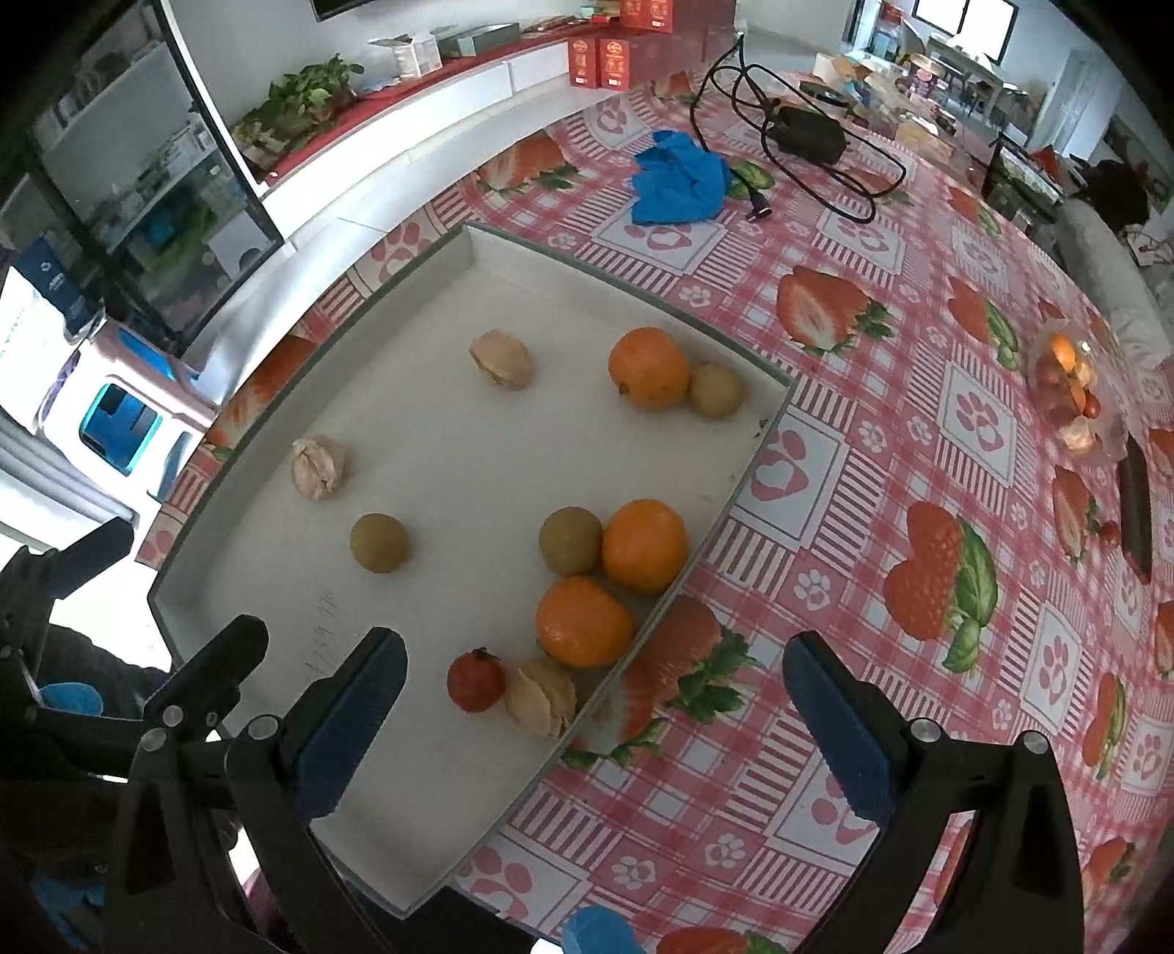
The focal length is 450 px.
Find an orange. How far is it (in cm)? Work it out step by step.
Pixel: (585, 627)
Opposite edges: (544, 595), (620, 656)
Size in pixels = sqrt((620 - 544)**2 + (656 - 595)**2) = 97 px
True size ~ 3.4 cm
Distance from the camera = focal length * true size / size in pixels = 450 * 3.4 / 97 = 15.8 cm
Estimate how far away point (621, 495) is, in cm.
19.9
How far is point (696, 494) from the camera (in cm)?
19.9
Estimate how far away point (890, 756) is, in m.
0.06
